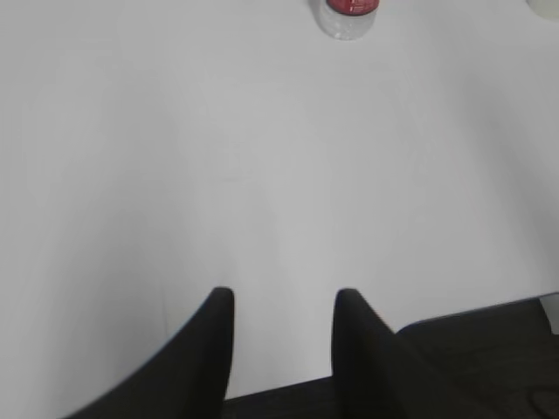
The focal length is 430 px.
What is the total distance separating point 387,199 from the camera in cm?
36.1

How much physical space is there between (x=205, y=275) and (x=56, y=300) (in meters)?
0.107

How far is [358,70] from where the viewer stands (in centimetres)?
43.7

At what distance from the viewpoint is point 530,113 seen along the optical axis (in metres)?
0.412

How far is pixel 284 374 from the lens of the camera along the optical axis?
0.954ft

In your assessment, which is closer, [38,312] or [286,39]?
[38,312]

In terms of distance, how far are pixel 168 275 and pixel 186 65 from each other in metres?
0.222

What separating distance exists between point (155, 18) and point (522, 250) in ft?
1.382

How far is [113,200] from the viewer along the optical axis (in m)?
0.355

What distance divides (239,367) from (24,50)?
0.381 meters

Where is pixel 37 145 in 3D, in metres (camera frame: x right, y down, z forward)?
(-0.215, -0.046, 0.380)

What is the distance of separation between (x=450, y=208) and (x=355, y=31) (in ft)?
0.697

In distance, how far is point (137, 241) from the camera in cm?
33.7

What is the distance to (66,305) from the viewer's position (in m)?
0.312

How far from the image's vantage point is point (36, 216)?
1.135ft

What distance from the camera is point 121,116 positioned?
39.9 centimetres

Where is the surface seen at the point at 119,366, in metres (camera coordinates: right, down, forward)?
(-0.111, 0.115, 0.294)

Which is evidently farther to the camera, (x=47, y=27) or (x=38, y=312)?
(x=47, y=27)

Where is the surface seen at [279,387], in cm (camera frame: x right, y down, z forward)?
(-0.2, 13.0, 29.5)

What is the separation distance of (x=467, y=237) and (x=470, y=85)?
17.1 centimetres
